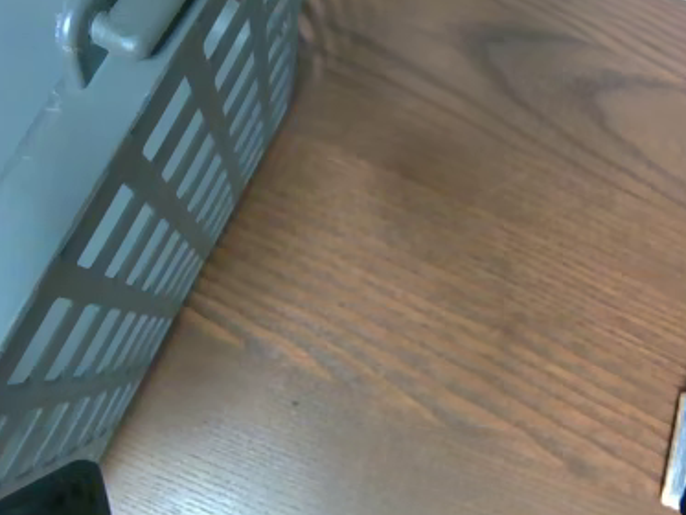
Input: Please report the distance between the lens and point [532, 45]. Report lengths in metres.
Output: about 0.415 m
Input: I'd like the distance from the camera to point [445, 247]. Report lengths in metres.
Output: about 0.387 m
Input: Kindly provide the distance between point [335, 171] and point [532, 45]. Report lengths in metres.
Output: about 0.167 m
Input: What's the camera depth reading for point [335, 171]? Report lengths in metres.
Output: about 0.392 m
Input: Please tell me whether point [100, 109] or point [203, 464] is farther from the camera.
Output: point [203, 464]
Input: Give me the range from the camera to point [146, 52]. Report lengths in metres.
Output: about 0.170 m
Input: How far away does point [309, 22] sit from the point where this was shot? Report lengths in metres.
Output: about 0.408 m
